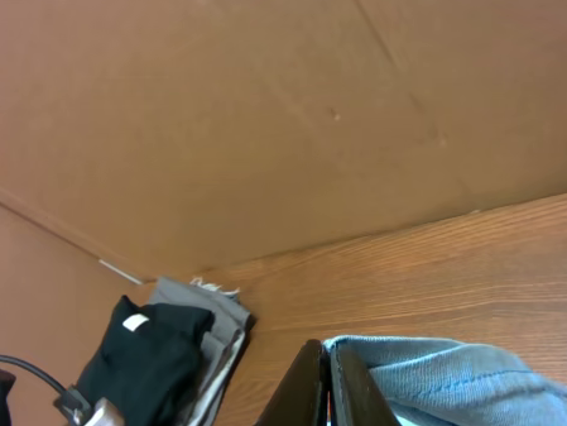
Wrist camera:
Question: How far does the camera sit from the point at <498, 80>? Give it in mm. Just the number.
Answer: 439

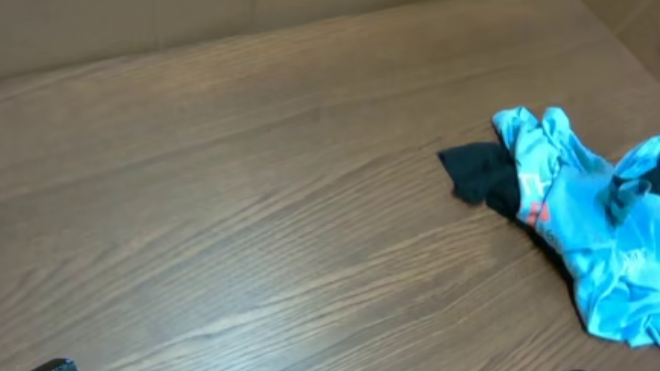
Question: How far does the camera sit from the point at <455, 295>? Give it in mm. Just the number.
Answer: 581

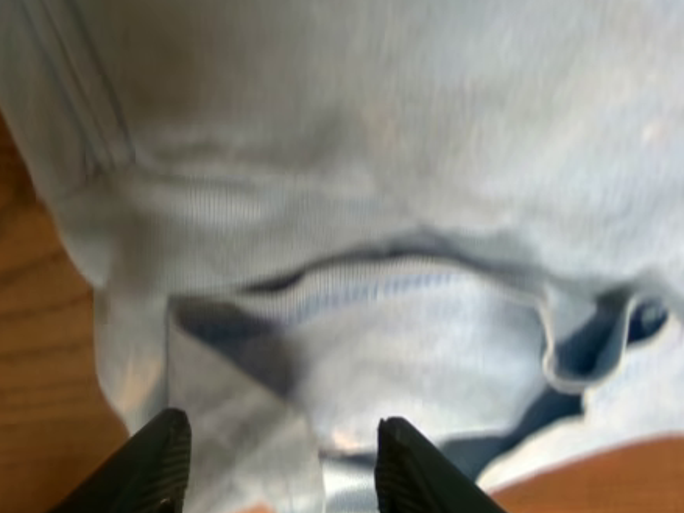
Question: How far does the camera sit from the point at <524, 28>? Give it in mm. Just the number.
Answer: 103

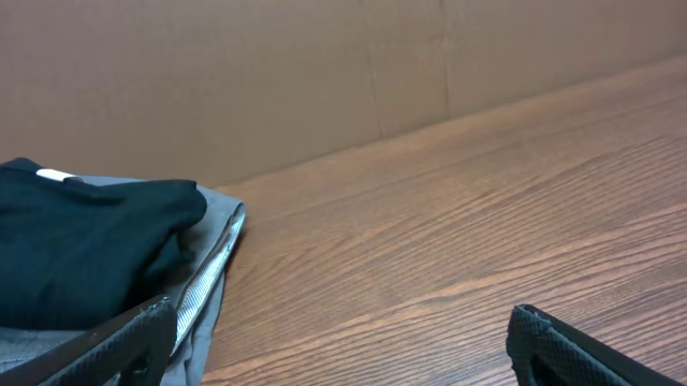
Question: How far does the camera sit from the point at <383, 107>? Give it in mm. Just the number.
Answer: 629

